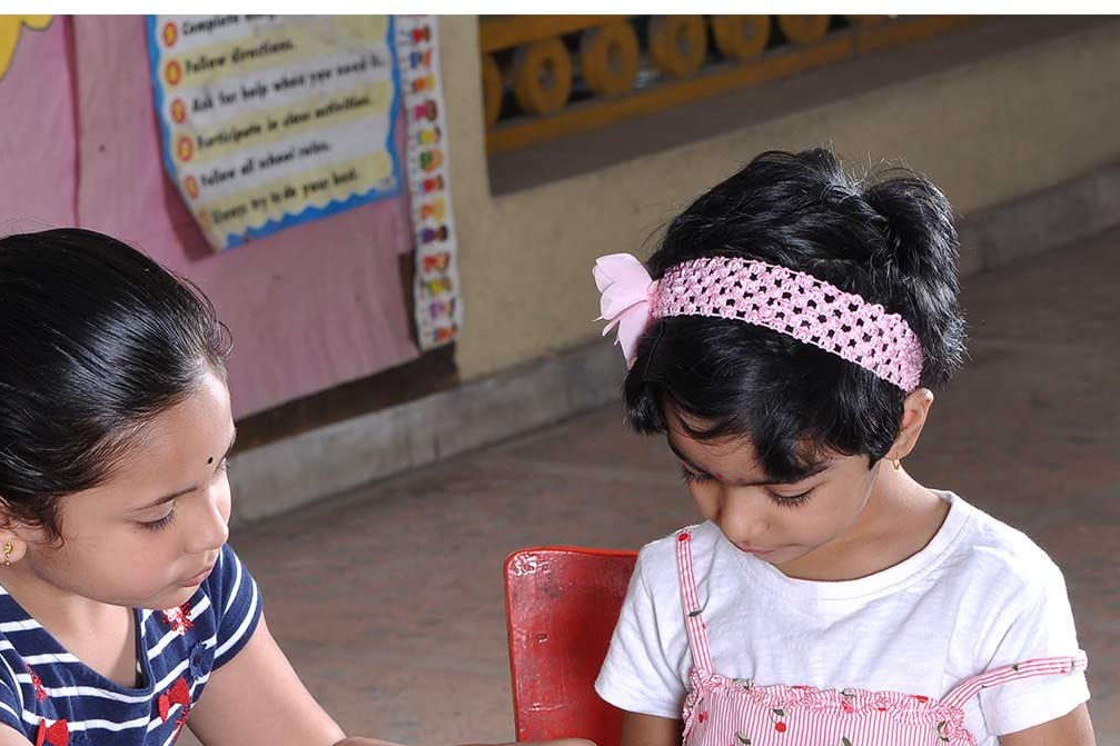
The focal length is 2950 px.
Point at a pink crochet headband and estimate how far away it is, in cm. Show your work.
Location: (760, 308)
Edge pixels: (592, 274), (920, 342)
Size in the image = √((920 - 592)² + (342 - 274)²) = 335 px
Actual size ≈ 18.3 cm
Depth = focal length × actual size / size in the image = 2950 × 18.3 / 335 = 161.1 cm
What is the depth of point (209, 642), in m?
1.73
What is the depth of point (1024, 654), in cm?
165.9
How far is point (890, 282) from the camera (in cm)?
161.7
